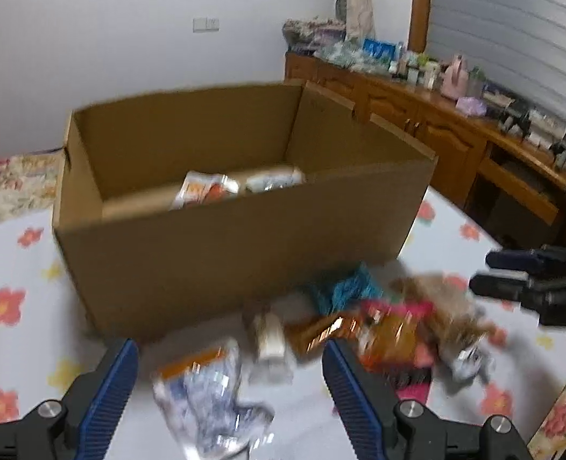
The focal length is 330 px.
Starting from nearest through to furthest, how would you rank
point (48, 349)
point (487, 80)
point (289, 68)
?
point (48, 349)
point (487, 80)
point (289, 68)

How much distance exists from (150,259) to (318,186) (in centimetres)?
11.5

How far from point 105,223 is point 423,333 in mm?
263

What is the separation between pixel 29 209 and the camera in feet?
2.57

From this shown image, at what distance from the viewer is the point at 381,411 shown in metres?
0.07

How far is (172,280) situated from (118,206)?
0.682 ft

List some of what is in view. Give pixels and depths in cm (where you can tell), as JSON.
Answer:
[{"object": "wooden dresser", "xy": [451, 125], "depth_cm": 125.5}, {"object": "flowered bed sheet", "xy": [9, 308], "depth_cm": 22.4}, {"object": "open cardboard box", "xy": [235, 243], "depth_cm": 21.2}, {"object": "clear-and-orange packet", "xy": [209, 400]}]

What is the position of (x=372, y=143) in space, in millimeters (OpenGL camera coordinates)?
(98, 94, -343)

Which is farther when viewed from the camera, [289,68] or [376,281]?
[289,68]

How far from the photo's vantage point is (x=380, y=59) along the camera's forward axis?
69.09 inches

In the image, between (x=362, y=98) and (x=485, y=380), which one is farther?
(x=362, y=98)

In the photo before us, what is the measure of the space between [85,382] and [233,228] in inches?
5.43

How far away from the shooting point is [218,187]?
0.37 meters

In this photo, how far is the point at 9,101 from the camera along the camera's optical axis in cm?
132.1

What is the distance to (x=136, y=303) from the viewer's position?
0.20 meters

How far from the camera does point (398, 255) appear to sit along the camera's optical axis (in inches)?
13.78

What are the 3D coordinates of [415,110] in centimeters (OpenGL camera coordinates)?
(63.6, 56.4, -139.8)

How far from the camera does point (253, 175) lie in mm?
444
